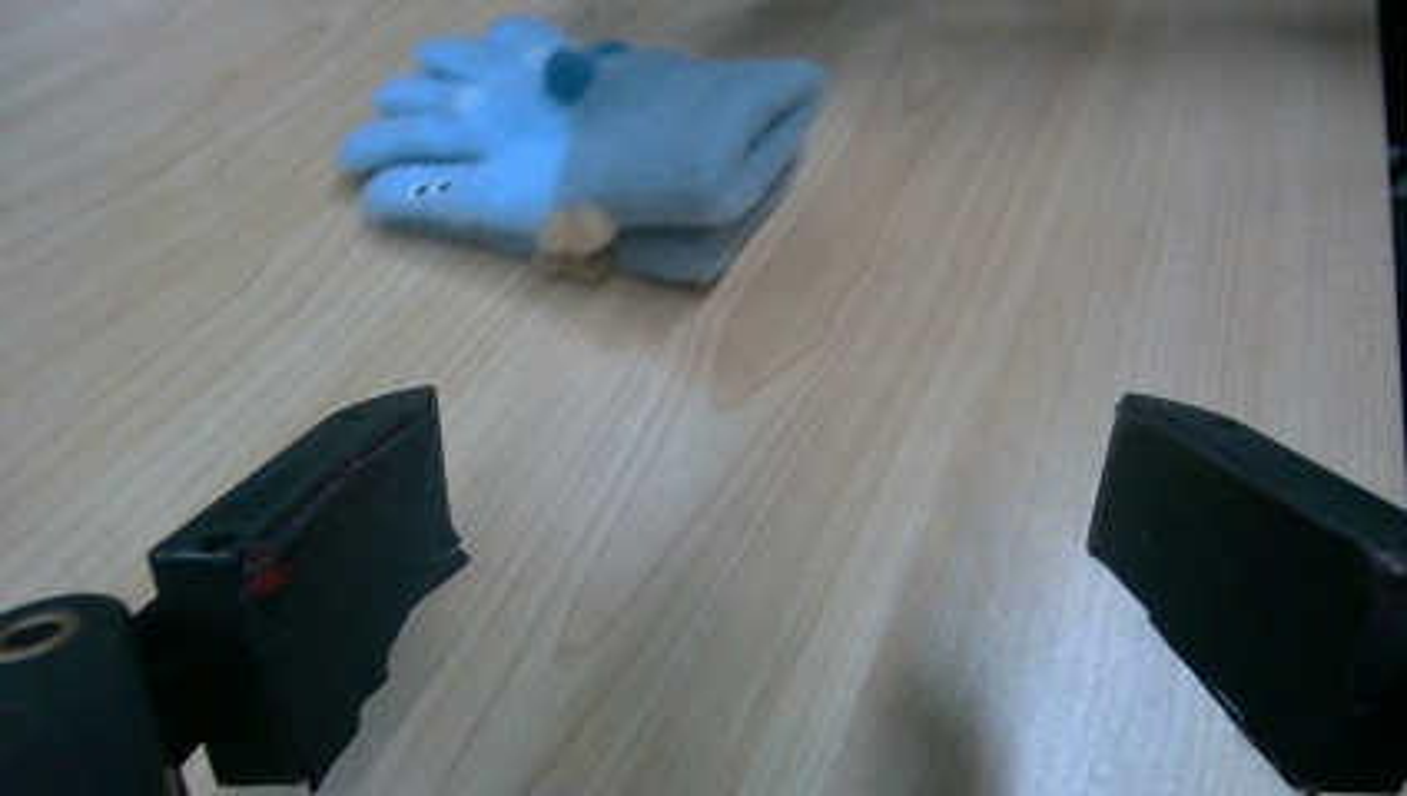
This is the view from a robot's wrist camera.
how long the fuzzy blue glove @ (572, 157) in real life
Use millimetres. 117mm
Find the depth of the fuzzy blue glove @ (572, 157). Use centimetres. 17.7cm
